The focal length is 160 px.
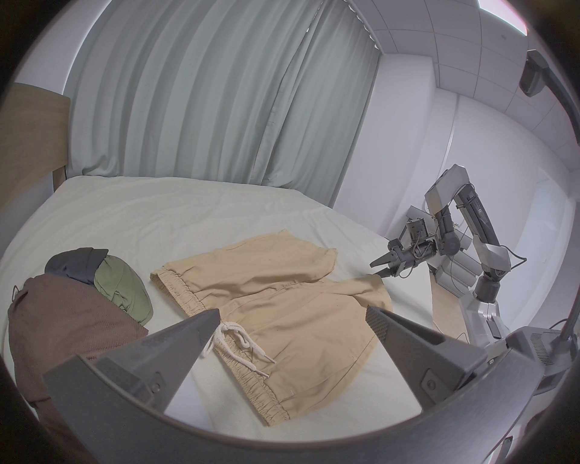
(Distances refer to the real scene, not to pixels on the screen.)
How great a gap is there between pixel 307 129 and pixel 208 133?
0.94 metres

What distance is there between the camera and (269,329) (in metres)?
0.23

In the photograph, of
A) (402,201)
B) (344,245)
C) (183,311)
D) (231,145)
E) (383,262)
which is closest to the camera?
(183,311)

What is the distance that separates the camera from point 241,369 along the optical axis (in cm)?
16.2

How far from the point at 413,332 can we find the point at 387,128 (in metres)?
2.56

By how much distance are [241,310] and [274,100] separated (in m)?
1.44

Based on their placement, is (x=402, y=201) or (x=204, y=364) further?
(x=402, y=201)

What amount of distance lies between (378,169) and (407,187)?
1.608 ft

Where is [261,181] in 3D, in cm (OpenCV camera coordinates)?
(-26.0, -46.9, 137.8)

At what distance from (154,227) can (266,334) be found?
424mm

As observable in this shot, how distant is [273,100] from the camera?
103.1 centimetres

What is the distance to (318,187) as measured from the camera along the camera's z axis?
76.53 inches

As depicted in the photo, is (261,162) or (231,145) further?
(261,162)

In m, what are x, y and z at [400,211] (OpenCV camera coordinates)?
(1.627, -0.307, 1.996)

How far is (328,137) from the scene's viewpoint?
1618mm

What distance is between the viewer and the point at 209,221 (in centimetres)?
50.7

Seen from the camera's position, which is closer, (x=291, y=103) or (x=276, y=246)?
(x=276, y=246)

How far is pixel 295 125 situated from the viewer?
126.3 centimetres

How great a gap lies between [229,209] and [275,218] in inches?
8.30

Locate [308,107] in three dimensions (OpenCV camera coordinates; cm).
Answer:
(17.8, -117.3, 123.0)

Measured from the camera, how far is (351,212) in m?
2.23

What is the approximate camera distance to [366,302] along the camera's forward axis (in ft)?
1.19

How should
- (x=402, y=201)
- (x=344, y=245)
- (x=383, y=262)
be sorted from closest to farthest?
(x=383, y=262)
(x=344, y=245)
(x=402, y=201)
